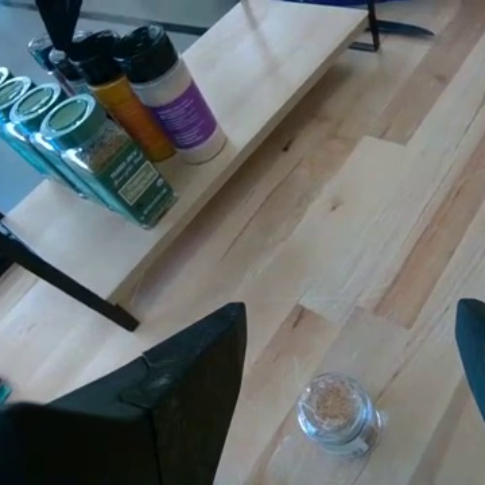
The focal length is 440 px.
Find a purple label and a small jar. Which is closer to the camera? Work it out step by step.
Purple label: pixel (185, 116), depth ≈ 36.4 cm
Small jar: pixel (337, 412), depth ≈ 23.2 cm
Comparison: 23.2 < 36.4
Closer to the camera: small jar
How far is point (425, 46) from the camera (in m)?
0.48
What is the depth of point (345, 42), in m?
0.46
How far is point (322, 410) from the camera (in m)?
0.23
